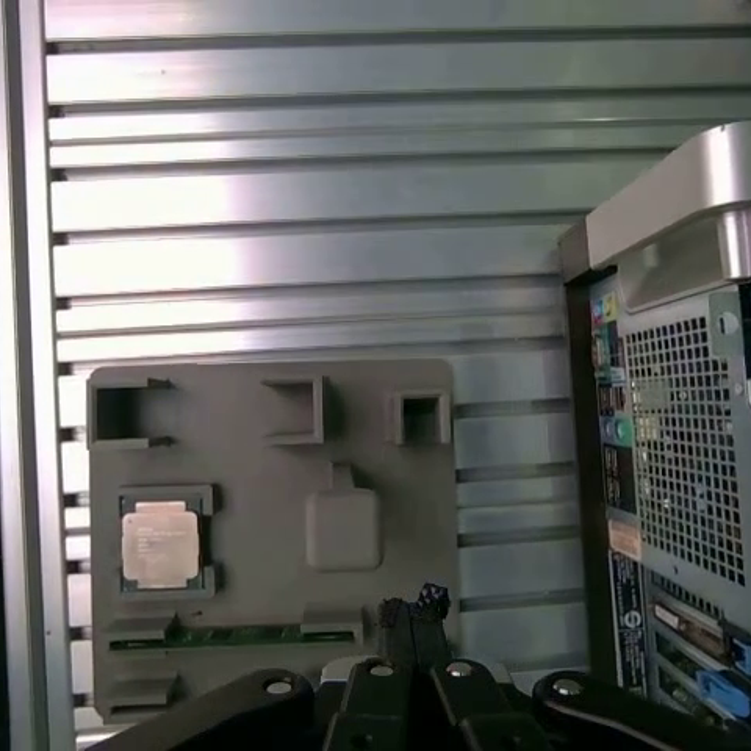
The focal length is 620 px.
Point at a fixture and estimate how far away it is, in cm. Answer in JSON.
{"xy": [263, 454], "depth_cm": 37.2}
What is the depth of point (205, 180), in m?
0.383
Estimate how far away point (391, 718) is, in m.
0.092
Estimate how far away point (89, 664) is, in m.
0.369
